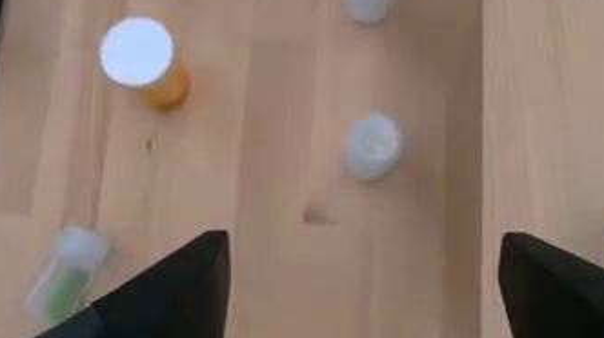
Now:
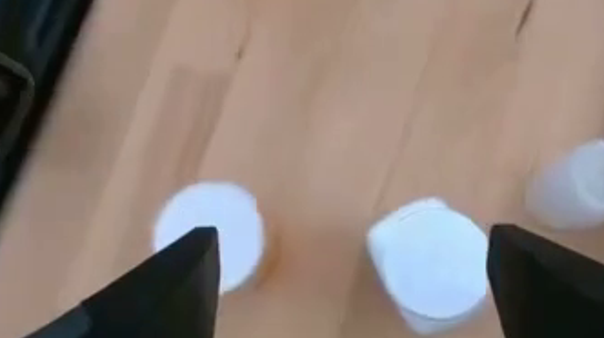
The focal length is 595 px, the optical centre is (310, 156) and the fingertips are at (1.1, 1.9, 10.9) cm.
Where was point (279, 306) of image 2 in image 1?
[196, 131]
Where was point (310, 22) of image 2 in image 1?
out of view
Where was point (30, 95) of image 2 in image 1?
out of view
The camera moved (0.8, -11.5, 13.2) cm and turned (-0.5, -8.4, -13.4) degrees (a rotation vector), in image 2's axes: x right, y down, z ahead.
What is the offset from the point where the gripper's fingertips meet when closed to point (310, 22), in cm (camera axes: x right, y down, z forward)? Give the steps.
Same point in image 1: out of view, so can't triangulate
Depth ≈ 32.2 cm
Right of the camera = (x - centre x) * depth / focal length = (310 - 310) * 32.2 / 595 = 0.0 cm
Down from the camera = (y - centre y) * depth / focal length = (22 - 156) * 32.2 / 595 = -7.3 cm
Offset = (right, down, depth) - fingertips = (0.0, -7.3, 32.2) - (1.1, 1.9, 10.9) = (-1.1, -9.2, 21.3) cm
Between the fingers? no
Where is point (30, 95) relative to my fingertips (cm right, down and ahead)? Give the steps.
Same point in image 1: out of view, so can't triangulate
Depth ≈ 31.5 cm
Right of the camera = (x - centre x) * depth / focal length = (30 - 310) * 31.5 / 595 = -14.8 cm
Down from the camera = (y - centre y) * depth / focal length = (95 - 156) * 31.5 / 595 = -3.2 cm
Offset = (right, down, depth) - fingertips = (-14.8, -3.2, 31.5) - (1.1, 1.9, 10.9) = (-15.9, -5.1, 20.6) cm
Between the fingers? no
